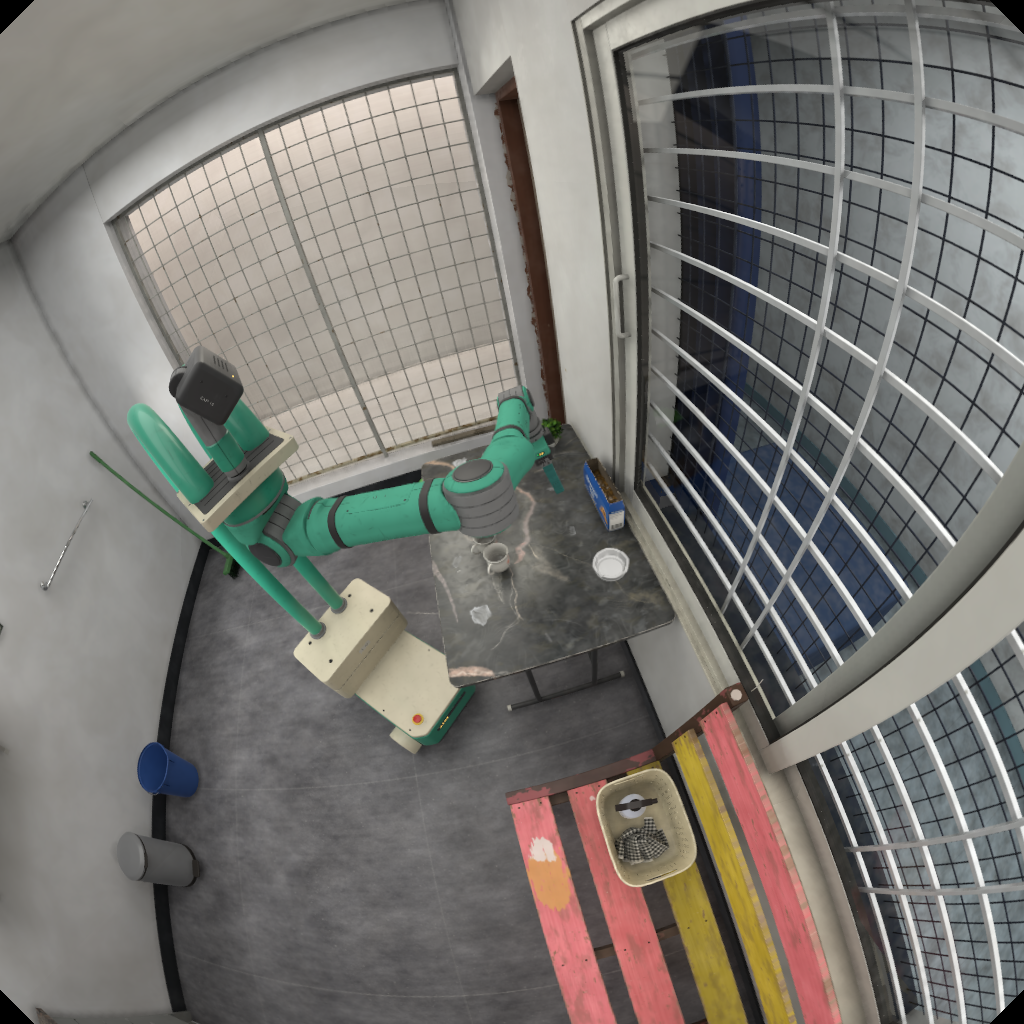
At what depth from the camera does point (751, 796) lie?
57.3 cm

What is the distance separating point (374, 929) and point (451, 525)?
171.8 cm

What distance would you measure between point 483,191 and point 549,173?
1028 mm

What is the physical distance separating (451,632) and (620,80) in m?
1.303

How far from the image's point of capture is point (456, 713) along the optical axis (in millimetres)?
1554

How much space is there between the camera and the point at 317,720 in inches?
66.67

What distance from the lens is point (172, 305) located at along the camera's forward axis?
2.461m

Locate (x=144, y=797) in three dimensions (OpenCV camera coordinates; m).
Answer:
(-1.935, 1.503, 1.240)

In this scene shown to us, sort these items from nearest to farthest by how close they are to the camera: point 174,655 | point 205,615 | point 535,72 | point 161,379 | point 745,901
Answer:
point 745,901 → point 535,72 → point 161,379 → point 174,655 → point 205,615

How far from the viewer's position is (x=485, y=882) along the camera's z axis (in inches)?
45.13

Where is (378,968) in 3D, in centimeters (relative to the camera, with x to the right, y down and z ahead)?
(-51.9, 177.6, 88.0)

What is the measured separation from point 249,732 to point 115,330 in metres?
2.286

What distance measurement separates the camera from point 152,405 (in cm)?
180.0

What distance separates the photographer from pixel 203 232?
2165mm

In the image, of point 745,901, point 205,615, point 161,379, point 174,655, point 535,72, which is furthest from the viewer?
point 205,615

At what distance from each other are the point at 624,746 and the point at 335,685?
115.2 centimetres

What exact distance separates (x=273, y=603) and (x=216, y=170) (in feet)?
10.608

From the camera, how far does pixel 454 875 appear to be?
117.5 centimetres

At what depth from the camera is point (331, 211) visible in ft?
7.960

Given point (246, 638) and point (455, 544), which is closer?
point (455, 544)

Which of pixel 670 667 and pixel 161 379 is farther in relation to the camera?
pixel 161 379

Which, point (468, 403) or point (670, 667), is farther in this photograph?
point (468, 403)

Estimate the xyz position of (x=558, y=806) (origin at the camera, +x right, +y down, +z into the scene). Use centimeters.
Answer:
(17.7, 111.8, 132.7)
